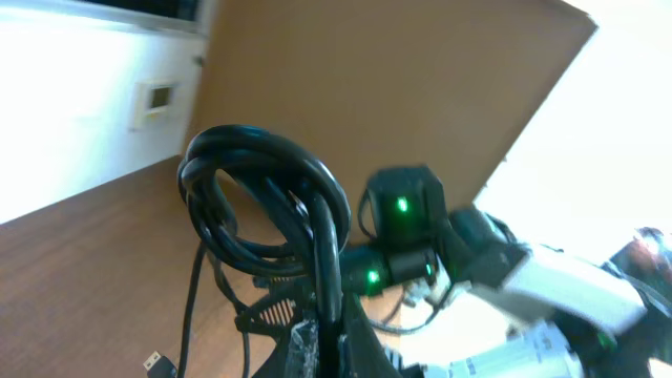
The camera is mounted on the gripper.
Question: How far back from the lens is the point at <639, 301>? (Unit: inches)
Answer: 14.9

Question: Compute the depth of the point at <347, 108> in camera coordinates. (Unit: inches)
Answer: 36.7

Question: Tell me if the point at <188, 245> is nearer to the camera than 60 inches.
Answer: yes

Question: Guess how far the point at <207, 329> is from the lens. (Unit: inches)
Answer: 24.0

